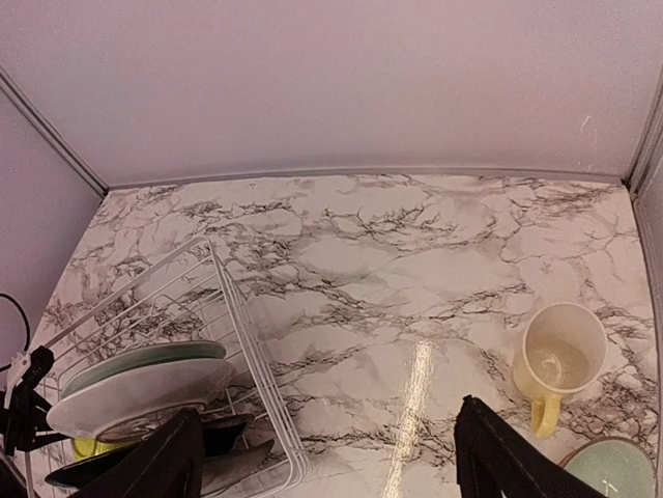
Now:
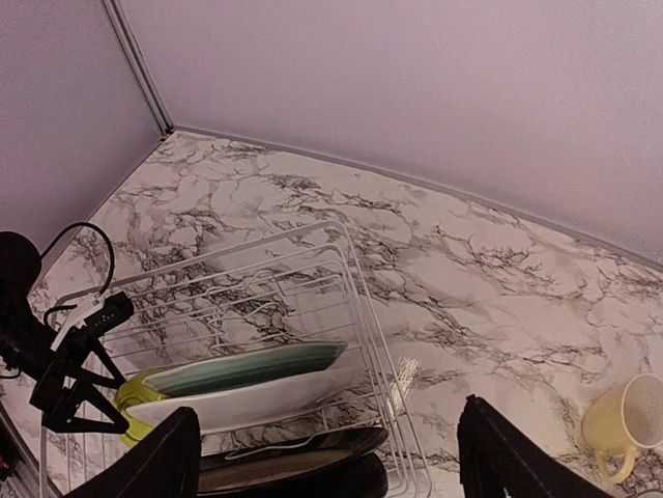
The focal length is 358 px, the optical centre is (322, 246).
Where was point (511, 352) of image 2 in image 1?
[413, 314]
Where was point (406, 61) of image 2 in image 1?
[244, 69]
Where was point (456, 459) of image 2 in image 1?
[370, 437]
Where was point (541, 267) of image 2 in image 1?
[439, 217]
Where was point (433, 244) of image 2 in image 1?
[323, 228]
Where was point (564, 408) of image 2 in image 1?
[487, 360]
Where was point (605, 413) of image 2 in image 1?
[540, 356]
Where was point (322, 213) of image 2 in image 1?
[224, 229]
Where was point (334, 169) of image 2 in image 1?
[232, 186]
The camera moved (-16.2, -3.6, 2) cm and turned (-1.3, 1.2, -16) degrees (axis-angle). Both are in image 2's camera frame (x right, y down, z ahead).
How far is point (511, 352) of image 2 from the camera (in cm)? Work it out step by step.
Same point in image 1: (413, 314)
Lens distortion: too large to triangulate
Depth by eye: about 39.2 cm
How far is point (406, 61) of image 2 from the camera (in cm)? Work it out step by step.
Same point in image 1: (244, 69)
Lens distortion: too large to triangulate
Depth by eye: about 43.8 cm
